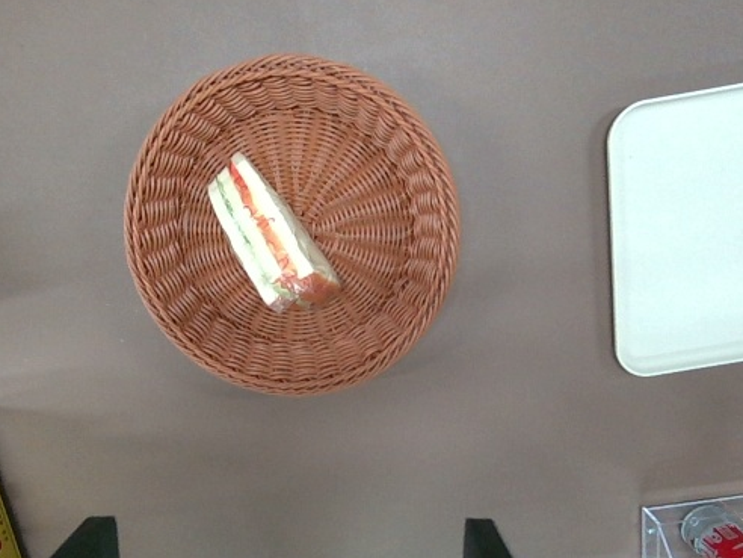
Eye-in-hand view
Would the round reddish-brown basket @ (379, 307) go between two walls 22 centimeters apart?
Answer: no
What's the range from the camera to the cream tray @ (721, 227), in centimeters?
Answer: 55.8
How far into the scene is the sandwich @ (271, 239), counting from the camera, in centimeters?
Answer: 46.5
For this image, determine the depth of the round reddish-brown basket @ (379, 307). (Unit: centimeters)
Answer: 56.8
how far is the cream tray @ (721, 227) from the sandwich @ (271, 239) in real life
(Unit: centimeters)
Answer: 43.2
